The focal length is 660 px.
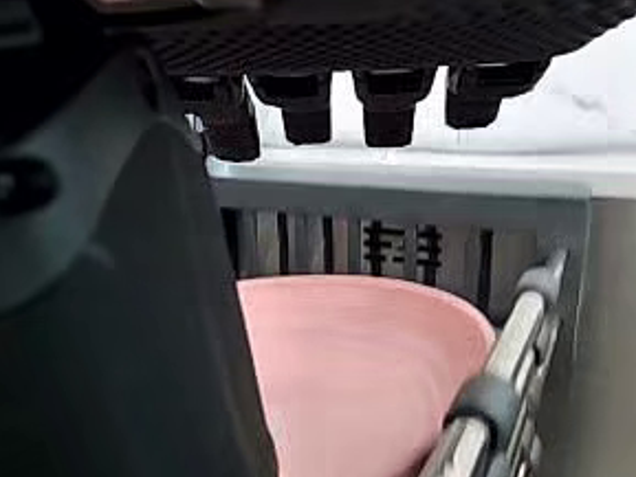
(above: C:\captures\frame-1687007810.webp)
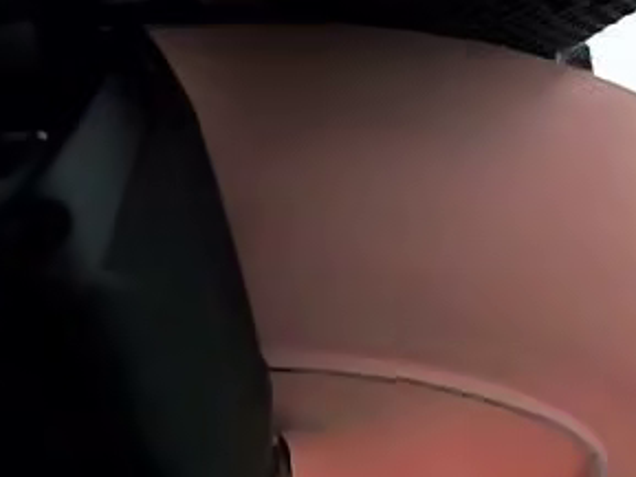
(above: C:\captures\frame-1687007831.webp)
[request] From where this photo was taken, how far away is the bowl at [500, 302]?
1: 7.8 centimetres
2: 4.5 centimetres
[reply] 1
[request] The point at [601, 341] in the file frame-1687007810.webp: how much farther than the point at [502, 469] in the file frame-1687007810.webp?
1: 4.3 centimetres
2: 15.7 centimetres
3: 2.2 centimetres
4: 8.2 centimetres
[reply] 2
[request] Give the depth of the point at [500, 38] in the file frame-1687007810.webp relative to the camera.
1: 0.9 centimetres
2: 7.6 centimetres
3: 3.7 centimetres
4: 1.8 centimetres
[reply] 2
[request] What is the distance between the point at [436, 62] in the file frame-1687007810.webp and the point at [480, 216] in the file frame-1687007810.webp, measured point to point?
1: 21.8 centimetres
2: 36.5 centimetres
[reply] 1
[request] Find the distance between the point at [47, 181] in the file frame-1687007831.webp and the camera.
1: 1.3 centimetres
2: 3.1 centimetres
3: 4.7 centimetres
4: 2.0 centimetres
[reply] 3
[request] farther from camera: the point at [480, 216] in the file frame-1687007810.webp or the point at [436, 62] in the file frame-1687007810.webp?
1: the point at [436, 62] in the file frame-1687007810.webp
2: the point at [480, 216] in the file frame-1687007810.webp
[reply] 2
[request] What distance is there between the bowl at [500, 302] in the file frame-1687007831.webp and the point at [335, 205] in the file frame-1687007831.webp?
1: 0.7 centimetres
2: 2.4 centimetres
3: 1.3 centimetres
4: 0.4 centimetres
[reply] 2
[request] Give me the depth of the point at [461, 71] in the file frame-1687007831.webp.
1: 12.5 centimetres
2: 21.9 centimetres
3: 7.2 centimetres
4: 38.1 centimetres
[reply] 3
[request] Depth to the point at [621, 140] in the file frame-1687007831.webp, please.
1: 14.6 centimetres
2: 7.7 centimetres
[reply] 2
